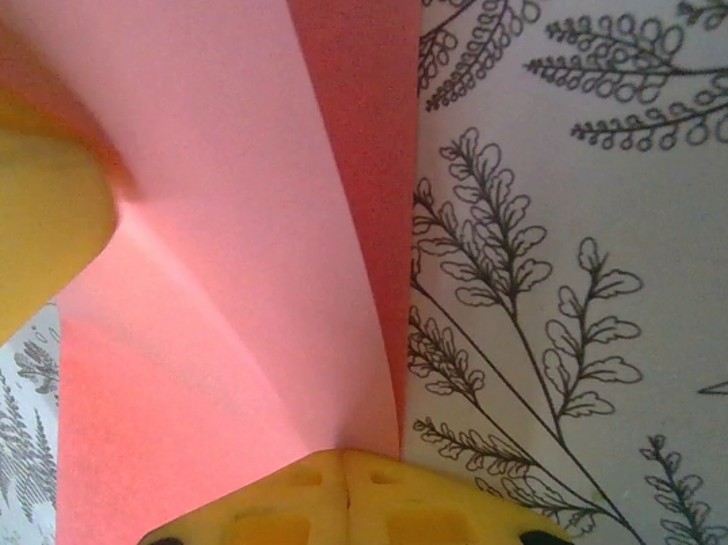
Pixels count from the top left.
hand move to the pink sheet near column 225, row 356 (inches; use signs: + is right and up and forward):
-0.9, 0.7, 0.4
